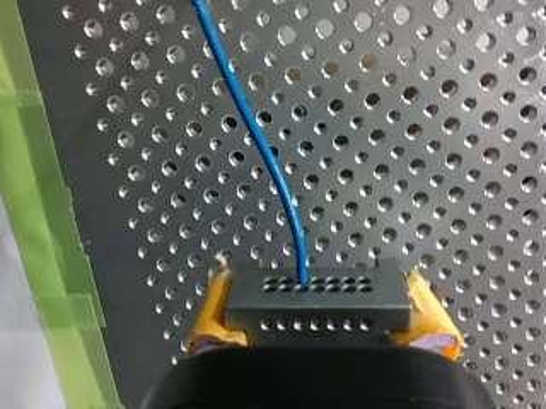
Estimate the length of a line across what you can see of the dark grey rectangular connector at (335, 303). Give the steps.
True span ≈ 4.3 cm
Endpoints: (225, 310), (409, 300)
Apparent span = √((409 - 225)² + (310 - 300)²) = 184 px
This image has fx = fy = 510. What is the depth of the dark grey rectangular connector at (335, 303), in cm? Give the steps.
Distance = focal length · true span / apparent span = 510 · 4.3 / 184 = 11.9 cm
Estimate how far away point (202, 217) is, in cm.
30.9
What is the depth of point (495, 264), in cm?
31.0
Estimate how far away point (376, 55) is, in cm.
27.0
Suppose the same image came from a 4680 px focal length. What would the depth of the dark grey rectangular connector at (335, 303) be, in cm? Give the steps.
Distance = focal length · true span / apparent span = 4680 · 4.3 / 184 = 109.4 cm
